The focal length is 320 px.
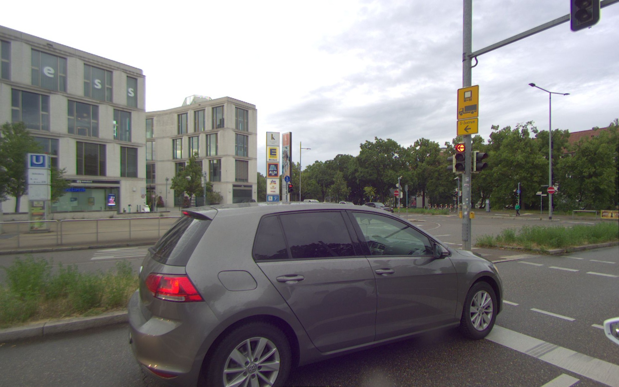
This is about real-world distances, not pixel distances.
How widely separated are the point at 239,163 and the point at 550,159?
1967 inches

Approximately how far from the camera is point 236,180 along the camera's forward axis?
49776 millimetres

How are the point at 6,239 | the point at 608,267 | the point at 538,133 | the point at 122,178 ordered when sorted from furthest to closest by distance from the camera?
the point at 538,133 > the point at 122,178 > the point at 6,239 > the point at 608,267

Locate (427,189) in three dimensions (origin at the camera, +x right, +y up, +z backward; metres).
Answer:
(21.25, 1.16, -58.23)

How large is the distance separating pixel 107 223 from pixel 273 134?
906 inches

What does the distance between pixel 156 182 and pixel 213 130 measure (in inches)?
620

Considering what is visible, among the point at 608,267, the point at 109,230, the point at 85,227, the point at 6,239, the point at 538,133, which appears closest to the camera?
the point at 608,267

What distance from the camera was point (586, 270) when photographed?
6.92 m

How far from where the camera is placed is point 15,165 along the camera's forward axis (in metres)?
20.3

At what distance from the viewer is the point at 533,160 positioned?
150ft

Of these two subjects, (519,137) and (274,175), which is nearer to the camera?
(274,175)

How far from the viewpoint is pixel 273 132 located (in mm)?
39380

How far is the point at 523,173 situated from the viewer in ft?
152

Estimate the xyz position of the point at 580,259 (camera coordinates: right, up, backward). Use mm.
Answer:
(7048, -1596, -8330)

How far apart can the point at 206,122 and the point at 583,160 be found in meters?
53.0

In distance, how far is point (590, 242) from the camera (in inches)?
448

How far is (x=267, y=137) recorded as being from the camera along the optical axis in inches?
1542

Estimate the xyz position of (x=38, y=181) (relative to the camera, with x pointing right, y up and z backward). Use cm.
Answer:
(-1359, 69, -1578)

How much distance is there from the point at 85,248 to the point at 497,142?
6482cm

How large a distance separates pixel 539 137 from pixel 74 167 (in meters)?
67.3

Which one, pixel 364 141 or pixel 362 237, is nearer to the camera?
pixel 362 237

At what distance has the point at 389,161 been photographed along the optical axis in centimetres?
6215

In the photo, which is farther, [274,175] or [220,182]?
[220,182]
